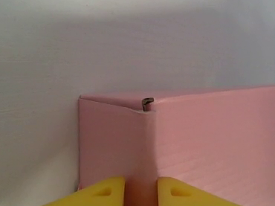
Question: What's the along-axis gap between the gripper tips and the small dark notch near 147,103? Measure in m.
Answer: 0.016m.

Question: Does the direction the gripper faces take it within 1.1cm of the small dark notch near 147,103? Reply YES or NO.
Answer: NO.

